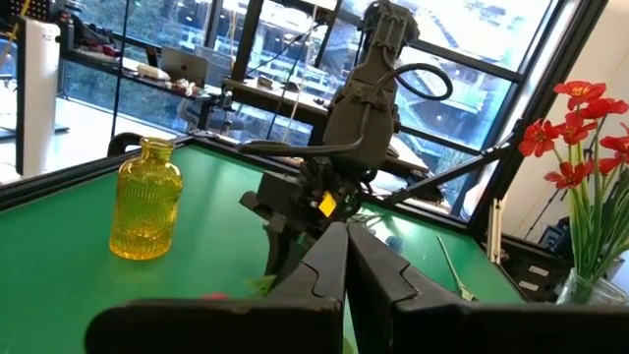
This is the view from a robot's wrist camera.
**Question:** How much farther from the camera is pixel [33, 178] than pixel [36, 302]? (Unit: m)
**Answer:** approx. 0.132 metres

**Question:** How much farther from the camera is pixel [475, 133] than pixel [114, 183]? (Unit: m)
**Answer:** approx. 2.988 metres

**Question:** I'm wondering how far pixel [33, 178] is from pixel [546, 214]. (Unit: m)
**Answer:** approx. 4.025 metres

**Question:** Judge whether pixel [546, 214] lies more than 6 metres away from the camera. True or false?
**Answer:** false

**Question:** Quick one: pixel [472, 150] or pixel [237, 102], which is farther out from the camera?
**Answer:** pixel [472, 150]

